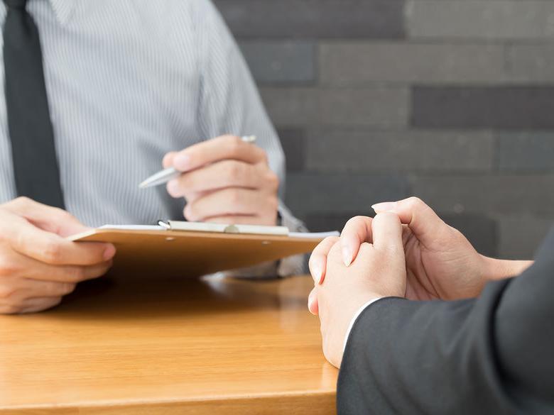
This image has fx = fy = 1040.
The real-world width of the silver pen near (175, 172) is close to 0.8 cm.
The estimate for the length of the metal clip on clipboard near (223, 228) is 10.4 cm.
Ranking the metal clip on clipboard near (223, 228) and the silver pen near (175, 172) by depth, the farther comes out as the silver pen.
